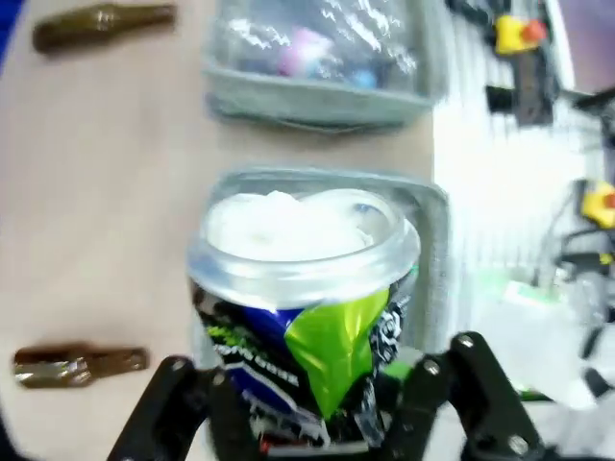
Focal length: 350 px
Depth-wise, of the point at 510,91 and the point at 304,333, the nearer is the point at 304,333.
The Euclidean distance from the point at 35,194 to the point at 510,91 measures 76.0 cm.
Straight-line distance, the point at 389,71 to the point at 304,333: 32.9 cm.
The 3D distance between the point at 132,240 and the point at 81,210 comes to 7.6 cm.
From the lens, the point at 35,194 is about 33.4 cm away.
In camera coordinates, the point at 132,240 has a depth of 34.8 cm.
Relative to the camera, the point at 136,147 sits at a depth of 34.6 cm.
